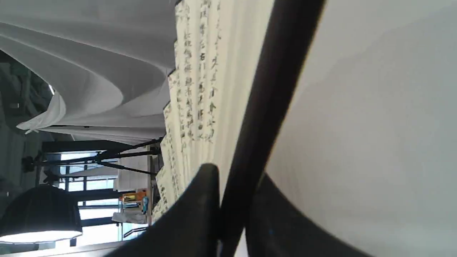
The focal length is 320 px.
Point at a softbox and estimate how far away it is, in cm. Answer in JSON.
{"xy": [39, 218], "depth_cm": 328.6}
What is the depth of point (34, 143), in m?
6.241
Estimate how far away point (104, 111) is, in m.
2.444
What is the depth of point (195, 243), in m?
0.066
